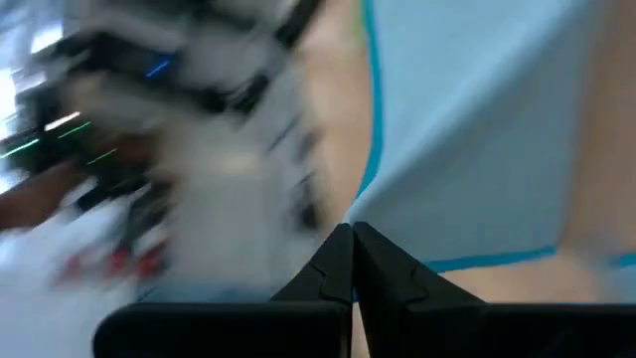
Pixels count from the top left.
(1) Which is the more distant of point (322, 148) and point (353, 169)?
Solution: point (322, 148)
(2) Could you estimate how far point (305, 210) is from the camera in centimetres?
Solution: 50.5
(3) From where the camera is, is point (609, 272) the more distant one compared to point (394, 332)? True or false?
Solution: True
